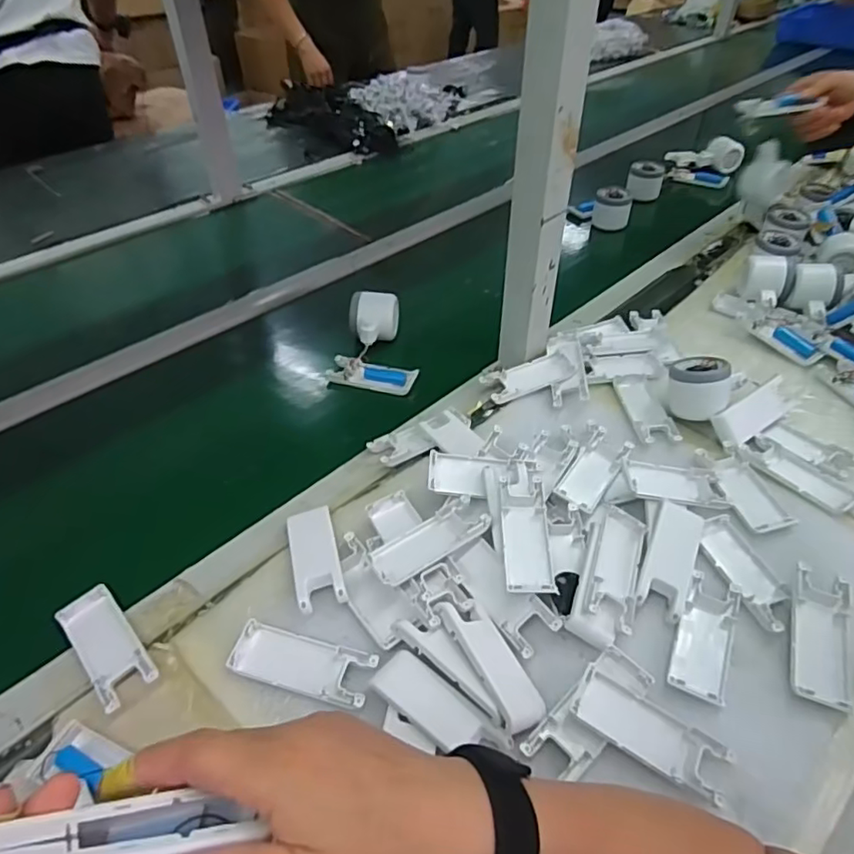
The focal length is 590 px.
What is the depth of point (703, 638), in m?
0.45
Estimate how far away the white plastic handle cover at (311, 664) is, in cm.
43.8
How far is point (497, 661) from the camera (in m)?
0.43
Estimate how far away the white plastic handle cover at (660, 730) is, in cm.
40.1
